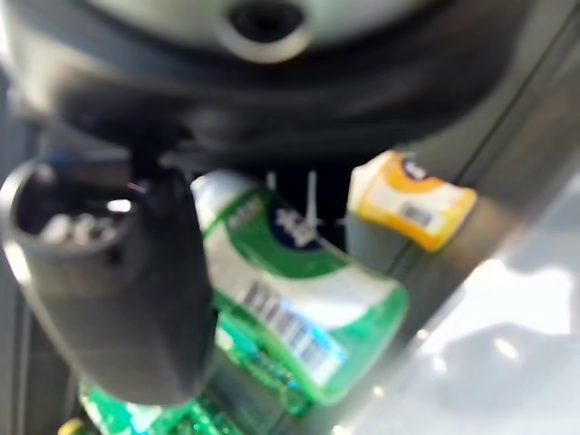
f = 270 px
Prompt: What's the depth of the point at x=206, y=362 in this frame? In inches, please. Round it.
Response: around 3in

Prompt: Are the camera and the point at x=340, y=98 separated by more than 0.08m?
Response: no

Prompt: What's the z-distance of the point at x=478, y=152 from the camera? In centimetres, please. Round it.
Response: around 26cm

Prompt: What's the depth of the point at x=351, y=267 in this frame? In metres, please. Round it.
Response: around 0.08m

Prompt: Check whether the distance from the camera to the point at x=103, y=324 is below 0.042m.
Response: no

